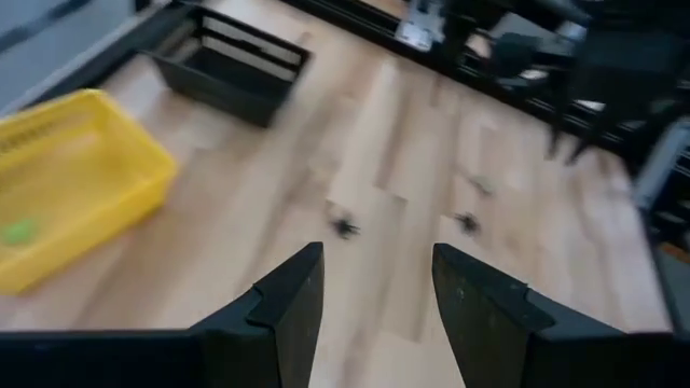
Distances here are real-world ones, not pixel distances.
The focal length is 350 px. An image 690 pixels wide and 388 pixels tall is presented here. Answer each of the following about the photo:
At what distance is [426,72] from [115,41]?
428mm

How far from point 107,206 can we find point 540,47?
37.1cm

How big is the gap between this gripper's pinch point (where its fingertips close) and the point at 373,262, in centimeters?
25.1

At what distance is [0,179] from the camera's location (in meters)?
0.28

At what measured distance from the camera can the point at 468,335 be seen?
0.265ft

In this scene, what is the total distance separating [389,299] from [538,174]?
0.32 meters

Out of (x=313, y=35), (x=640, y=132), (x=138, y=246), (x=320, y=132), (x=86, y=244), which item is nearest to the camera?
(x=86, y=244)

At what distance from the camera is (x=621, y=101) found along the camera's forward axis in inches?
10.45

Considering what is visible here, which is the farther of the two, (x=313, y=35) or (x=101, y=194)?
(x=313, y=35)

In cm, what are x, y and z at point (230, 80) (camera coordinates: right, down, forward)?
(-14.5, -14.4, 42.7)

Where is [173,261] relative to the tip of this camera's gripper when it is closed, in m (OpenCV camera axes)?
(-0.161, 0.036, 0.190)

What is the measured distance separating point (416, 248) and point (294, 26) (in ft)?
1.26

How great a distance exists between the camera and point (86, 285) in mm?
271

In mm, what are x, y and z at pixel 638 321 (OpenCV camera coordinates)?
(349, 149, 414)

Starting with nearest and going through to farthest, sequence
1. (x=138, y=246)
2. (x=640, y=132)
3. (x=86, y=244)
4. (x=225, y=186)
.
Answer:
(x=86, y=244)
(x=138, y=246)
(x=225, y=186)
(x=640, y=132)

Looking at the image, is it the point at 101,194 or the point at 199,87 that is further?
the point at 199,87

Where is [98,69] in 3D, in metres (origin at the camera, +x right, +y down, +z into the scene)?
(-0.264, -0.135, 0.365)

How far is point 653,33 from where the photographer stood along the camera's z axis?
24.2 cm

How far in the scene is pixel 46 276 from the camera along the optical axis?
10.33 inches

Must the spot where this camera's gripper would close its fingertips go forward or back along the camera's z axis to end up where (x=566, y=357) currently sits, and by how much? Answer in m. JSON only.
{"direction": "back", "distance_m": 0.059}

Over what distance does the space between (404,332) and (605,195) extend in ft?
1.38

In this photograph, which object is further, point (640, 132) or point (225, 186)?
point (640, 132)

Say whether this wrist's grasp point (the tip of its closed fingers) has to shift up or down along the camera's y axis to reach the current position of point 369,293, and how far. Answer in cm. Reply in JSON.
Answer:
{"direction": "down", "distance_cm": 7.4}

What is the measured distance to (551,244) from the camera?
1.451 feet

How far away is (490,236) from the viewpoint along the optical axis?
0.42 m

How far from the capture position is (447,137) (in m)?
0.49

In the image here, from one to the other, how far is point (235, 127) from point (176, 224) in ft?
0.44
